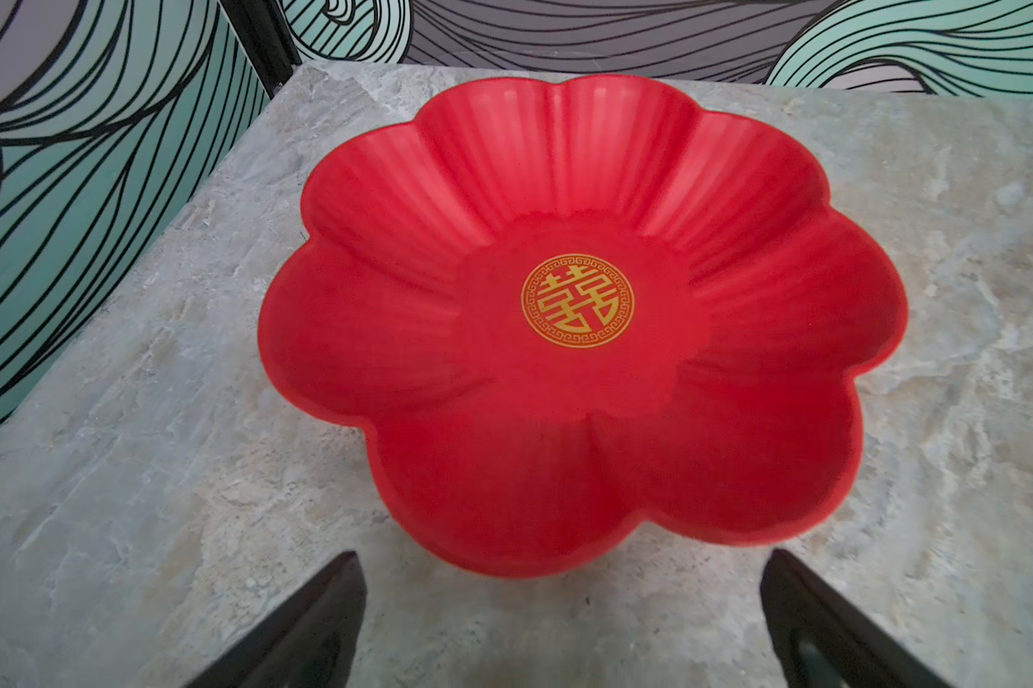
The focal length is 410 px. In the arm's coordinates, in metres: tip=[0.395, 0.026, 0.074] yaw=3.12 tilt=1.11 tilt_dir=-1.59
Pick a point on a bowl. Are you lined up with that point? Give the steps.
Bowl: pixel (584, 300)
Where the gripper would land if it went straight down: (557, 581)
Gap right in the picture ≈ 0.015 m
Gap up in the picture ≈ 0.129 m
Picture right, in the arm's axes = (cos(yaw), sin(yaw)) = (cos(3.12), sin(3.12)) = (-1.000, 0.022)
Picture up, in the arm's axes = (-sin(yaw), cos(yaw)) = (-0.022, -1.000)
Move = gap right * picture right + gap up * picture up = 0.015 * (-1.000, 0.022) + 0.129 * (-0.022, -1.000) = (-0.018, -0.129) m
Target = tip + move = (0.395, 0.026) + (-0.018, -0.129) = (0.377, -0.103) m
Length of the move = sqrt((-0.018)^2 + (-0.129)^2) = 0.130 m
Lined up (within 0.02 m)? 0.130 >= 0.02, so no
